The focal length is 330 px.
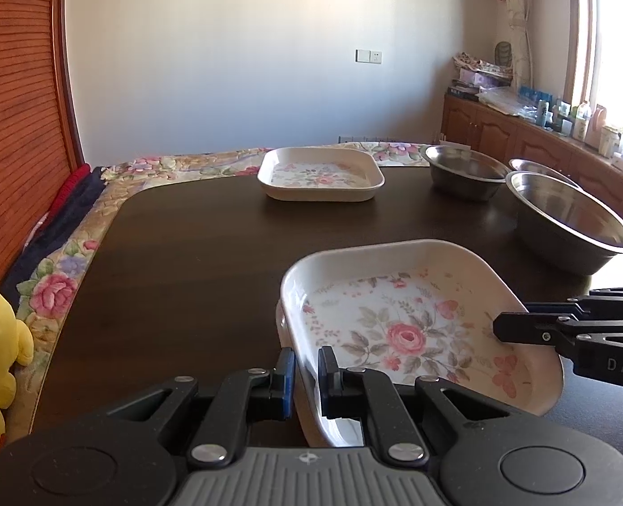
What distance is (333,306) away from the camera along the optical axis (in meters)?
0.195

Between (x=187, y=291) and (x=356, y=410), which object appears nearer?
(x=356, y=410)

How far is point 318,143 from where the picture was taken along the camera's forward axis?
2.076m

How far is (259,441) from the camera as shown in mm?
151

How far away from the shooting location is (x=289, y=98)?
188.2cm

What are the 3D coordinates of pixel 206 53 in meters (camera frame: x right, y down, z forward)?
(-0.596, -1.161, 1.616)

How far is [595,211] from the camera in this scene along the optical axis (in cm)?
30.3

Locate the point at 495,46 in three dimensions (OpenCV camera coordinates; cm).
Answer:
(129.9, -151.9, 180.1)

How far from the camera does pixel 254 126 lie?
6.346 ft

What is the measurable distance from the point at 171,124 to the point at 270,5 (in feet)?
3.026

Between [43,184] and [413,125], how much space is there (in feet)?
6.938

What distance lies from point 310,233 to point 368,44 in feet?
6.407

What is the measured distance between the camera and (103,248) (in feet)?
1.000

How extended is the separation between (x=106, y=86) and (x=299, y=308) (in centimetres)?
210.2

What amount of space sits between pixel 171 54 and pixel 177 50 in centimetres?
4.2

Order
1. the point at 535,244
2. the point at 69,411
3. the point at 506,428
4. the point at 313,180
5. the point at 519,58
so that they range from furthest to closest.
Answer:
1. the point at 519,58
2. the point at 313,180
3. the point at 535,244
4. the point at 69,411
5. the point at 506,428

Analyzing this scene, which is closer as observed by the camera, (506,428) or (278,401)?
(506,428)

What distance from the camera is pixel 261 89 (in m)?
1.816

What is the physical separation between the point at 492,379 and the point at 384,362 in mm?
69

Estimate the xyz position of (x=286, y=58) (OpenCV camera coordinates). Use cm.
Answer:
(-14.6, -115.3, 173.8)

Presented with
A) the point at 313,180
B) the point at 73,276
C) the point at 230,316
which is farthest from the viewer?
the point at 73,276

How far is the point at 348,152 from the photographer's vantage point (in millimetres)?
465

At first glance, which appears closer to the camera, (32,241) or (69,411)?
(69,411)
